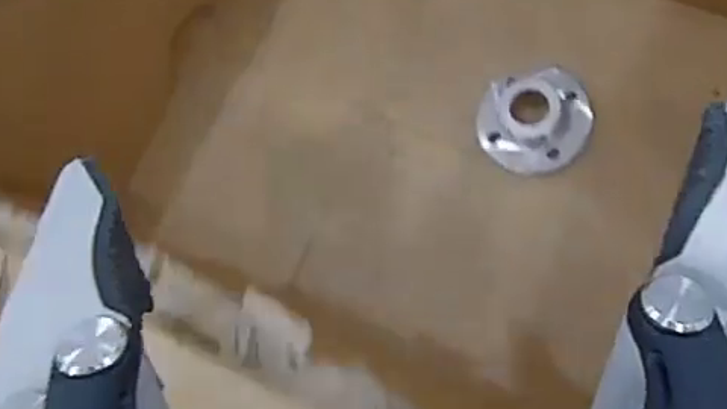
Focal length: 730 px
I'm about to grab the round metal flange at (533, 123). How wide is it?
6 cm
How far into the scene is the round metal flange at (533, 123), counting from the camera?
36 cm
